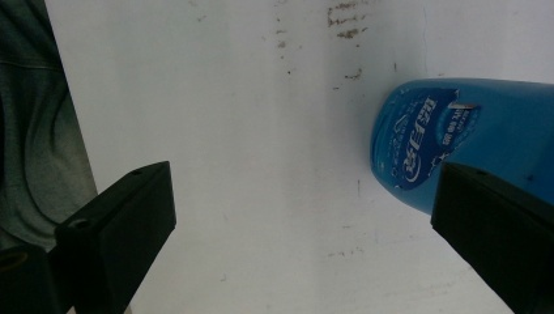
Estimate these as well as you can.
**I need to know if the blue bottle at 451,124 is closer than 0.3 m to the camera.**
yes

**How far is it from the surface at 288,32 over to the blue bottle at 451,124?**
0.145 m

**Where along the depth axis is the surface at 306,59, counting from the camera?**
0.234 m

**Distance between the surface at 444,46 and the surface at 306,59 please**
0.113 m

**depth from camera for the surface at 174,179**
0.257 m

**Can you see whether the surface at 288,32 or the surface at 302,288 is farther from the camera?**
the surface at 302,288

